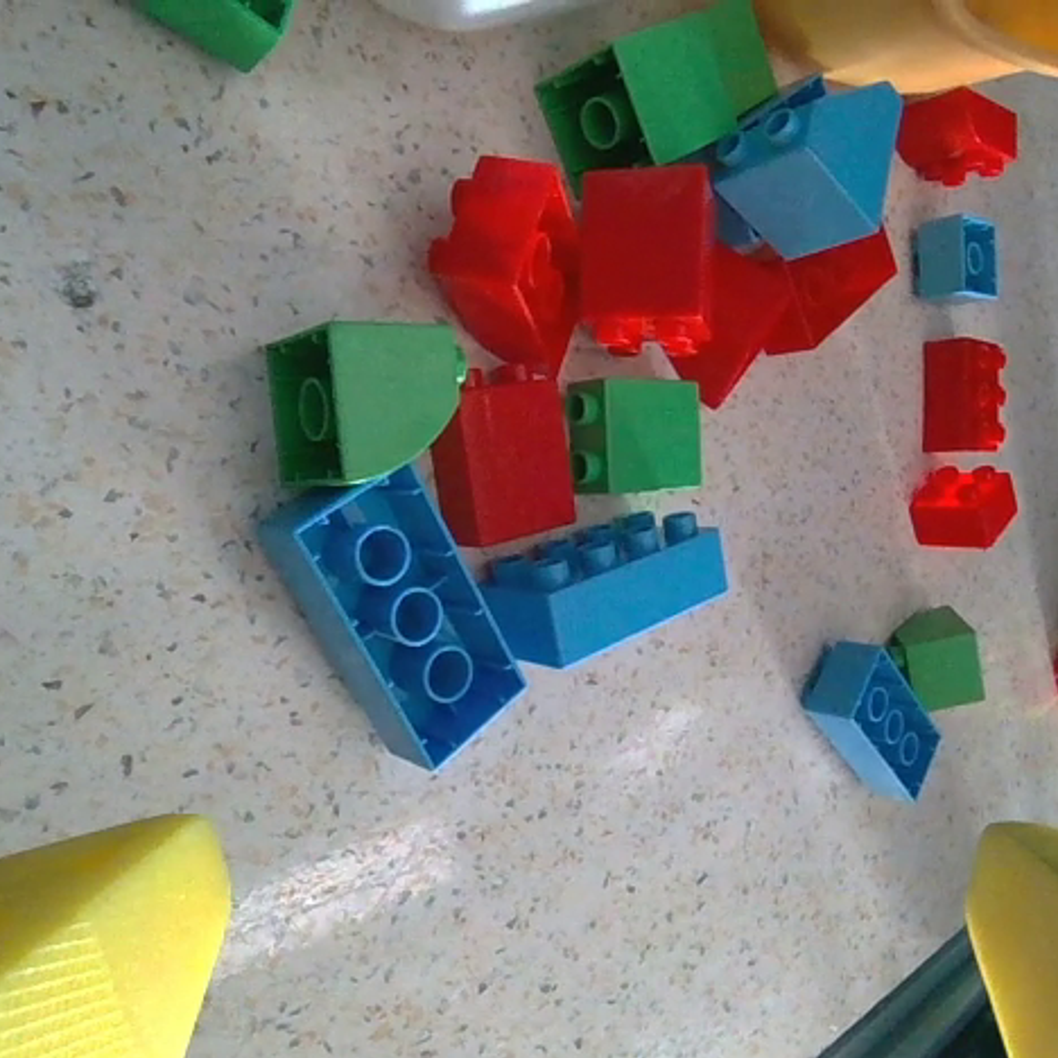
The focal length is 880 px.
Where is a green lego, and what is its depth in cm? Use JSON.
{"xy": [365, 394], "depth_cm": 17.3}
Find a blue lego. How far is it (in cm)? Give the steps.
Position in the image: (365, 554)
Edge pixels: (326, 657), (471, 574)
Apparent size = sqrt((471 - 326)^2 + (657 - 574)^2) = 167 px
Physical size: about 3.7 cm
Distance = focal length * physical size / apparent size = 880 * 3.7 / 167 = 19.5 cm
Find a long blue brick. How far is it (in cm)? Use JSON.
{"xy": [862, 701], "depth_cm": 31.8}
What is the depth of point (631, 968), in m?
0.273
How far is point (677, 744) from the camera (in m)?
0.283
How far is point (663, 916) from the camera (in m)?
0.281
